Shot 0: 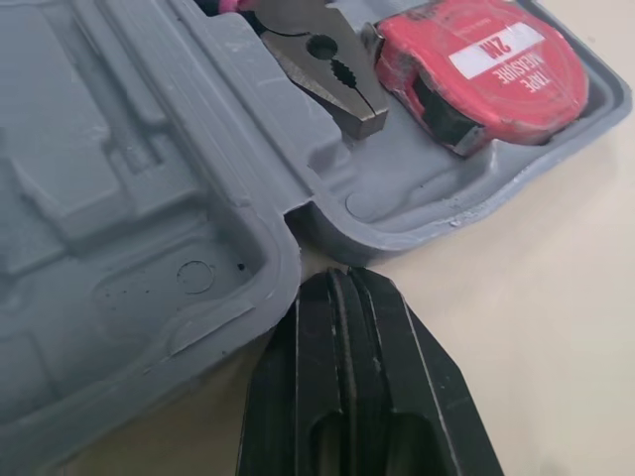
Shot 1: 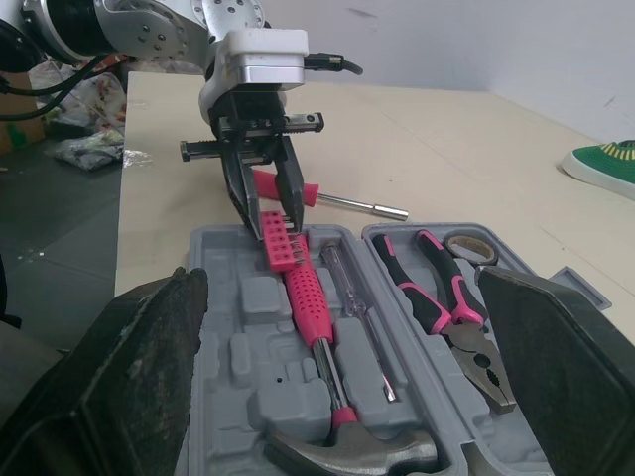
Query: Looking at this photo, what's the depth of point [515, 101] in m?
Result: 0.844 metres
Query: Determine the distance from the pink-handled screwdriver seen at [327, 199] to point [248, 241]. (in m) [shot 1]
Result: 0.118 metres
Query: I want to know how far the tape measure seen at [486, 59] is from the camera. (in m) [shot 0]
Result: 0.111 metres
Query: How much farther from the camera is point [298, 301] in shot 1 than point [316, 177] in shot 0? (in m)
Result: 0.149 metres
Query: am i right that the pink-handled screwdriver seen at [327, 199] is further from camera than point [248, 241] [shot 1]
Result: yes
